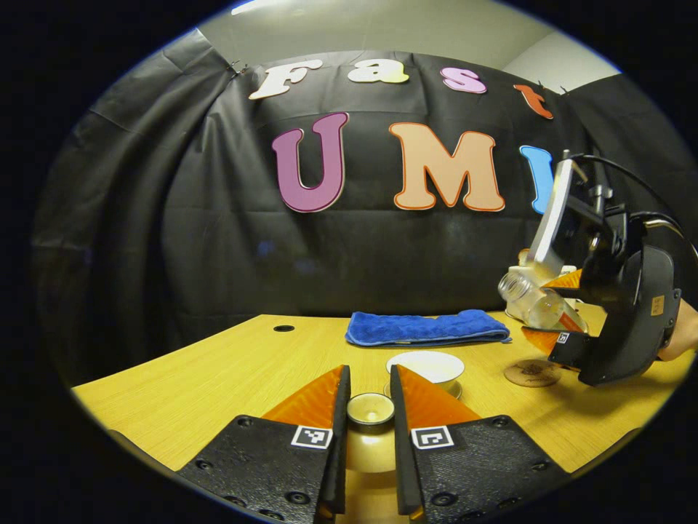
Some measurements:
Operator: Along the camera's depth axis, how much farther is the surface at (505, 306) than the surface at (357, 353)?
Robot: Approx. 0.189 metres
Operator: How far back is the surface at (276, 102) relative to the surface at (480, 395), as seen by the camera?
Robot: Approx. 0.447 metres
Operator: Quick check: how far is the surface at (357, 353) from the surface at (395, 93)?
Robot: Approx. 0.882 metres
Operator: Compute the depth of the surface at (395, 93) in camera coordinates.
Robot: Approx. 0.589 metres
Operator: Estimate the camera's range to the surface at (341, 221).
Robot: Approx. 0.636 metres
